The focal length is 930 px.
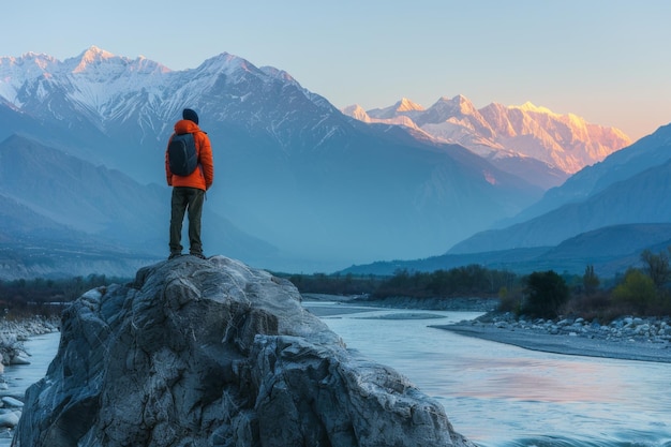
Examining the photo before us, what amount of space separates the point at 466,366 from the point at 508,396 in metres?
11.6

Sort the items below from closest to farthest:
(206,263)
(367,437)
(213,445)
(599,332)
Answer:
1. (367,437)
2. (213,445)
3. (206,263)
4. (599,332)

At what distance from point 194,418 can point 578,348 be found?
44.0 m

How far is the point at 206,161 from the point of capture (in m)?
16.2

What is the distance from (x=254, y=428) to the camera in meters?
11.9

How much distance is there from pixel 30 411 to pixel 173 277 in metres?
3.67

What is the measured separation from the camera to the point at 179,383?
44.3 feet

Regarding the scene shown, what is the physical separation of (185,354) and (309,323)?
1997 mm

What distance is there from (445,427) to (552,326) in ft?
206

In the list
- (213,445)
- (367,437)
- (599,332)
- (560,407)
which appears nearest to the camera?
(367,437)

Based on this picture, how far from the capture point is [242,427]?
39.6 ft

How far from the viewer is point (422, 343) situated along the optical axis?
61094mm

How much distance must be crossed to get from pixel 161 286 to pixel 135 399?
177cm

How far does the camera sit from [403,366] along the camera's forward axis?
142 ft

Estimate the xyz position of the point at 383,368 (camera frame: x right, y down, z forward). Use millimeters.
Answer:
(594, 1802, 11617)

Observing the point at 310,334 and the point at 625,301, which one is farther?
the point at 625,301

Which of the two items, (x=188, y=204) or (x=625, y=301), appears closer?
(x=188, y=204)

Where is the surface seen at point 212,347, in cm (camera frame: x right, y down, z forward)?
(-180, 183, 1371)

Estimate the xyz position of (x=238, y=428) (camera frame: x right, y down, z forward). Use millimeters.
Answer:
(-1269, 2679, 12203)

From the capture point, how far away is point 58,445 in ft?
46.2

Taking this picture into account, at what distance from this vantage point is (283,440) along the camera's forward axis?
37.4ft

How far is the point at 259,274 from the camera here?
16.1 metres

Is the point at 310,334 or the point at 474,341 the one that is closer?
the point at 310,334
